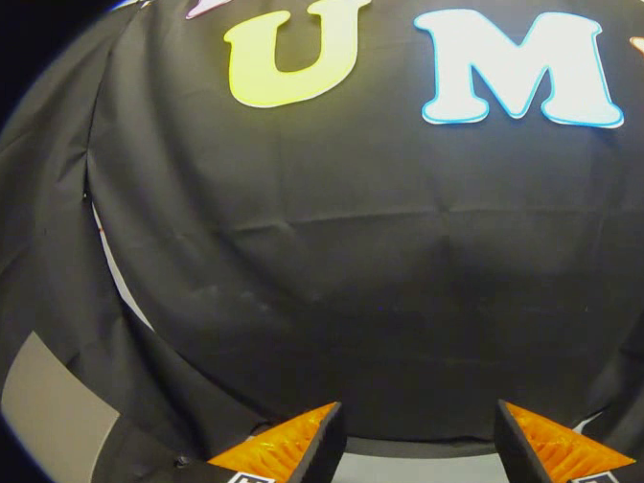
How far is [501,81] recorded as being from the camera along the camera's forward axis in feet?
1.346

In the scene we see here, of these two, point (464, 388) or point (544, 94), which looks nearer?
point (544, 94)

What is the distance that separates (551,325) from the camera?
0.519 metres

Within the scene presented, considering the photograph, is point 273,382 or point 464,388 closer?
point 464,388

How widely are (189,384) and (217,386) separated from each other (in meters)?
0.104

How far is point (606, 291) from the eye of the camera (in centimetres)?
45.7

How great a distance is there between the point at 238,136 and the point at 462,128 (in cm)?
44.5

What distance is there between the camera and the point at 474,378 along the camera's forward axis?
630mm

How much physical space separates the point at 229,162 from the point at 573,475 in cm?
72.5

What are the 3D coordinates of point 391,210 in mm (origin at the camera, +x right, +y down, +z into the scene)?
(125, -67, 571)

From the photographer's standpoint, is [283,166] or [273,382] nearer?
[283,166]

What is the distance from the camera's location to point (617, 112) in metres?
0.323

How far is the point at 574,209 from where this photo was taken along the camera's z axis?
43.1cm

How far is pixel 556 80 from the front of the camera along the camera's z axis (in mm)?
364

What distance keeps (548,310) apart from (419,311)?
284 mm

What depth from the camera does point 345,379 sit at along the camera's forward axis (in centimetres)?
76.2

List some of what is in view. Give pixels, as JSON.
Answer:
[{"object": "pale grey panel", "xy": [54, 413]}, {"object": "washing machine", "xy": [420, 474]}]

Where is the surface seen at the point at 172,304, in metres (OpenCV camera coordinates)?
(-0.435, 0.173, 0.802)
